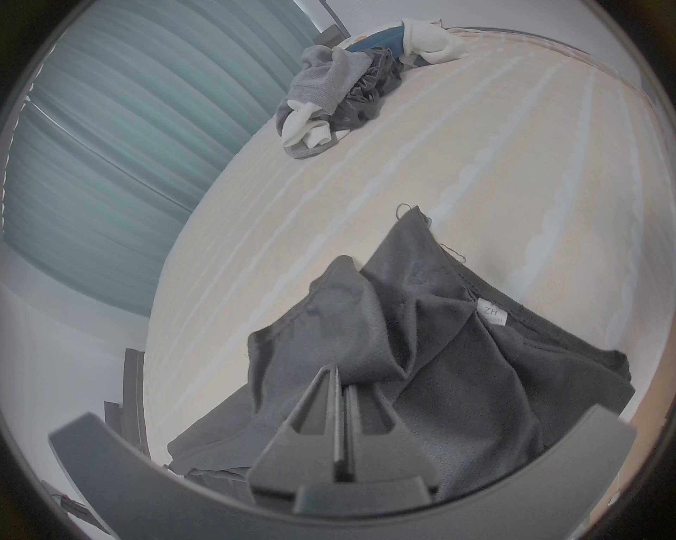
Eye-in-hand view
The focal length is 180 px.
What's the camera depth reading for the surface at (274, 333)? Reply in plain English.
Looks like 16.8 centimetres.

I'd like the distance from the camera to the surface at (211, 173). Reply in plain English.
Estimated at 113.4 centimetres.

Which of the surface at (483, 137) and the surface at (254, 133) is the camera farther from? Reply in plain English.
It would be the surface at (254, 133).

Which of these is closer to the viewer: the surface at (203, 380) or the surface at (400, 298)? Reply in plain English.
The surface at (400, 298) sits closer.

Depth reading at the surface at (334, 166)? Reply in plain English.
The camera is 22.9 centimetres from the surface at (334, 166).

The surface at (334, 166) from the surface at (211, 173), distance? Reply in plain English.
The distance is about 146.1 centimetres.

